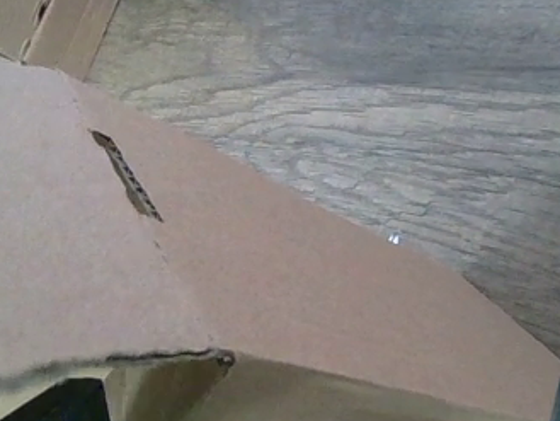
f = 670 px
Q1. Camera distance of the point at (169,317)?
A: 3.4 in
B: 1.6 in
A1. A

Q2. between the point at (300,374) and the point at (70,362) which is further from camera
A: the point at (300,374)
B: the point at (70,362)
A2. A

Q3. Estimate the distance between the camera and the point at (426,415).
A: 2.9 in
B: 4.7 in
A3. B

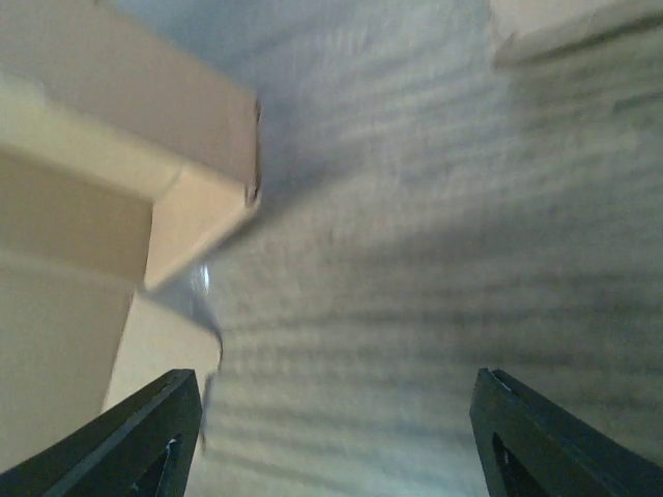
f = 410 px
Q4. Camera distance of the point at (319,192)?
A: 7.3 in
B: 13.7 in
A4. A

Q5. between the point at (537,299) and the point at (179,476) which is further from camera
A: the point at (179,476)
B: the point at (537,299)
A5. B

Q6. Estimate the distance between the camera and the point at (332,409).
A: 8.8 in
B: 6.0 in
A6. B

